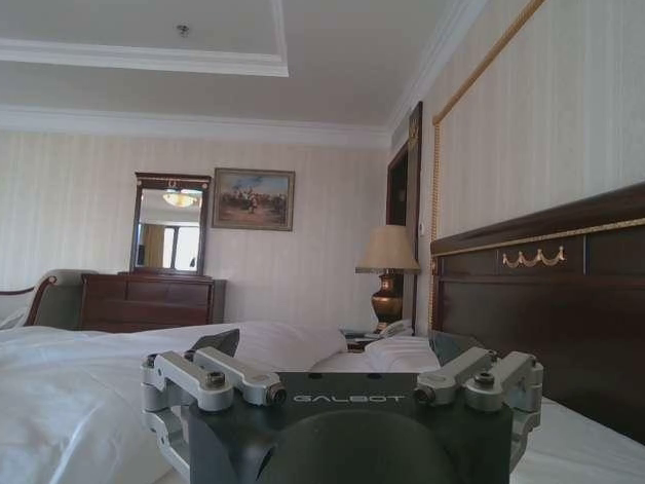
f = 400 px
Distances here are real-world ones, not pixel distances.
I want to know how far pixel (335,161) is from pixel (52,154). Reply in plain English.
The real-world distance between pixel (335,161) and pixel (52,154) is approximately 9.0ft.

Please determine how far apart pixel (37,30) and pixel (606,441) are. Reply in plain English.
The straight-line distance between pixel (37,30) and pixel (606,441) is 12.1ft.

Estimate the distance between the camera and pixel (606,441). Reply in plain English.
Pixel (606,441) is at a depth of 2.4ft.

please estimate depth for pixel (335,161)
Reply in plain English.
Along the camera's viewing axis, pixel (335,161) is 12.9ft out.

